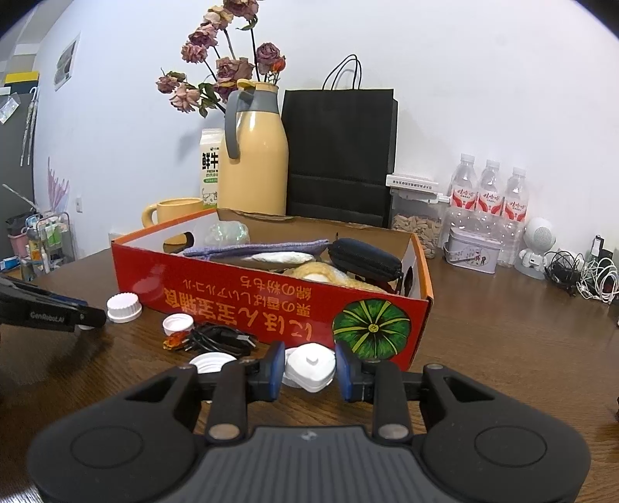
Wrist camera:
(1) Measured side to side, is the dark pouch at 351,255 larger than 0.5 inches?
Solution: yes
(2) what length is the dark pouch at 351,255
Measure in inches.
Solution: ~2.8 inches
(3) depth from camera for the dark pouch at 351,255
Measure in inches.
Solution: ~10.0 inches
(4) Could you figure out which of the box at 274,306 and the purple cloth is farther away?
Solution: the purple cloth
